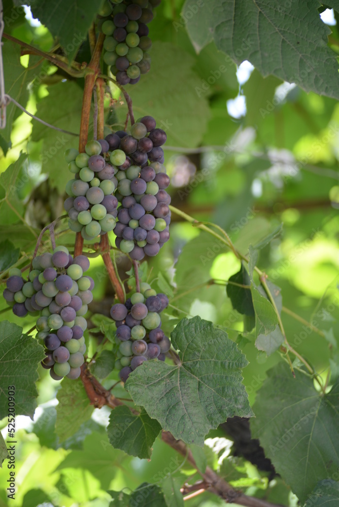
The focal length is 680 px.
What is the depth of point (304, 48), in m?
0.71
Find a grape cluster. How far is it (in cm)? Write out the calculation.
Position in the image: (142, 191)
Edge pixels: (139, 260), (144, 116)
Apparent size = sqrt((144 - 139)^2 + (260 - 116)^2) = 144 px
Actual size: about 14.2 cm
Distance from the camera = focal length * actual size / apparent size = 680 * 14.2 / 144 = 67.1 cm
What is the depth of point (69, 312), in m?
0.64
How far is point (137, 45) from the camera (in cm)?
69.9
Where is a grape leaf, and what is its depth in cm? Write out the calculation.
Position in the image: (194, 382)
Edge pixels: (160, 423), (228, 338)
Apparent size = sqrt((228 - 160)^2 + (423 - 338)^2) = 109 px
Actual size: about 10.7 cm
Distance from the camera = focal length * actual size / apparent size = 680 * 10.7 / 109 = 66.8 cm
